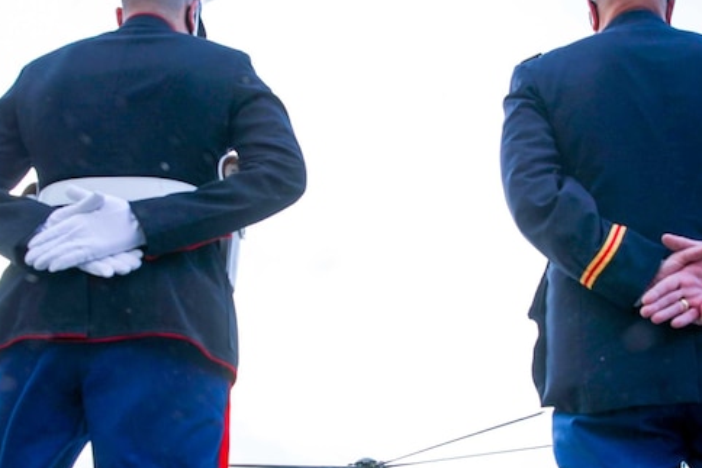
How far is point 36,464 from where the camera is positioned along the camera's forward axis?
152 centimetres

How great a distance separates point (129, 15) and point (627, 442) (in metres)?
1.48

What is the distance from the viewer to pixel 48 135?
1.81m

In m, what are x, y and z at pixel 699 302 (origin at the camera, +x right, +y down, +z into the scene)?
(0.65, 0.13, 1.51)

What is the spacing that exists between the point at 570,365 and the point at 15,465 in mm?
1060

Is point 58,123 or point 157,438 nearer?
point 157,438

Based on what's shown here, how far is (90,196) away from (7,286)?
0.28m

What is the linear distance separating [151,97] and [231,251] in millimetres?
360

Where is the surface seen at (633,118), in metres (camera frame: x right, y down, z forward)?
(0.59, -0.24, 1.74)

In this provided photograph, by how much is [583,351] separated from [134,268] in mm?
889

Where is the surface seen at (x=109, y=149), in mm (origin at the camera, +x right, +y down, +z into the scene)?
(-499, -173, 1764)

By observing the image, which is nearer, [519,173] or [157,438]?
[157,438]

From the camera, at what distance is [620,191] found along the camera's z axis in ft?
5.59

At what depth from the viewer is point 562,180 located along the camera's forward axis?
5.73ft

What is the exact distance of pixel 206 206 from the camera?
1.62 meters

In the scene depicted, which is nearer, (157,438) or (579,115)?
(157,438)

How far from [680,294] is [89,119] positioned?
124 centimetres

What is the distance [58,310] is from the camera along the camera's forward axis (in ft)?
5.20

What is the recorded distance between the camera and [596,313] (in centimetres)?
165

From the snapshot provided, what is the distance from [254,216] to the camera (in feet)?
5.45

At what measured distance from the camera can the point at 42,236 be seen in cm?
163
